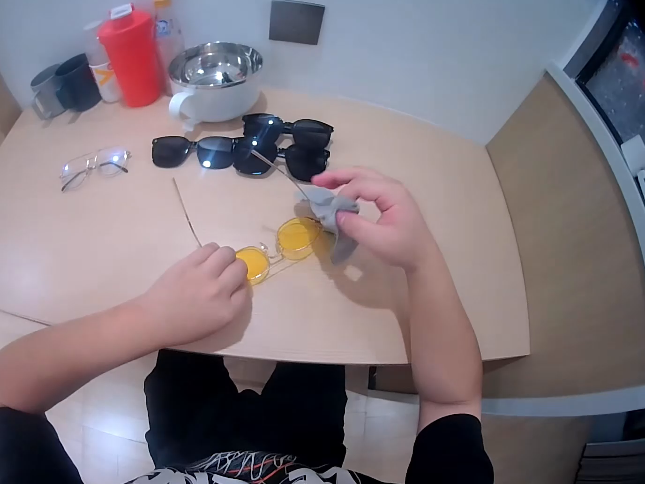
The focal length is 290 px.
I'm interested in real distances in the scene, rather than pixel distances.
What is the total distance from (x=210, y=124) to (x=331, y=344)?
39.8 cm

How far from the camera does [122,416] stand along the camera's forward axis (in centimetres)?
81.0

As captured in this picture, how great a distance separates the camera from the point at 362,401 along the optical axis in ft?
3.501

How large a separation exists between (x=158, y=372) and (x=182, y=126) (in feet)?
1.634

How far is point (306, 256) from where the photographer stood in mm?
392

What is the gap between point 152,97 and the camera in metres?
0.429

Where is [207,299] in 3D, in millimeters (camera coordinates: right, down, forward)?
(-105, 52, 247)

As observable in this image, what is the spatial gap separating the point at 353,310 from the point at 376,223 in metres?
0.150

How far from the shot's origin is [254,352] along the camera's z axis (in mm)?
334

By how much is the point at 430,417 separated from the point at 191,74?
2.077 feet

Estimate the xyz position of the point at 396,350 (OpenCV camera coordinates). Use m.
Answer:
(0.105, 0.143, 0.364)

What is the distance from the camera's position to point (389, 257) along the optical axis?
279 mm

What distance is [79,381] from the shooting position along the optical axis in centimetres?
18.7

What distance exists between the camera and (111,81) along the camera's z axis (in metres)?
0.363

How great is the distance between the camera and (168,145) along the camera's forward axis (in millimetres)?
392

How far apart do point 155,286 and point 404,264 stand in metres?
0.248

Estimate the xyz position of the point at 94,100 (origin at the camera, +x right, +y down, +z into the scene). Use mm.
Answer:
(-442, -314, 401)
